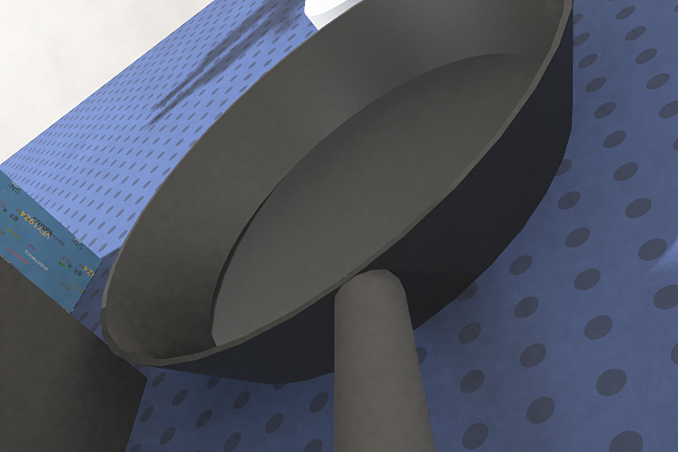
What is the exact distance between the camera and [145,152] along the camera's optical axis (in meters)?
0.696

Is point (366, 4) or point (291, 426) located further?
point (366, 4)

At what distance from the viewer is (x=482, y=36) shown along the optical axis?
39.5cm

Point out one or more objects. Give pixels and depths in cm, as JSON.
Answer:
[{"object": "pan", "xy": [345, 196], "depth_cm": 38.6}]

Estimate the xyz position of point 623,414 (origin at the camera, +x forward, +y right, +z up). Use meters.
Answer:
(0.208, 0.071, -0.047)

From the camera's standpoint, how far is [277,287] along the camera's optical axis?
36.6cm

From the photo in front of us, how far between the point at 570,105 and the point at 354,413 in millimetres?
169

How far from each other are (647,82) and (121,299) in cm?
23.6

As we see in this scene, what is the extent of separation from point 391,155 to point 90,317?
227mm

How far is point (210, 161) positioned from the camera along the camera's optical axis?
447mm

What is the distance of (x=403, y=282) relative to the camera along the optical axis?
26.2cm

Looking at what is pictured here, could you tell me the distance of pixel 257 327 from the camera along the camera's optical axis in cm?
35.2

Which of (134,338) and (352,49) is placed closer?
(134,338)

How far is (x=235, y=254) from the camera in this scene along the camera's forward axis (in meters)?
0.420

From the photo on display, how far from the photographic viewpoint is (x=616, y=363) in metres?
0.221

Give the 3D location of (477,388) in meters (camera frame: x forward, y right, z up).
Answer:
(0.248, 0.041, -0.048)

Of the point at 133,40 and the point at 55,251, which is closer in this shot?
the point at 55,251

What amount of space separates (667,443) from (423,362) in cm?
9.2
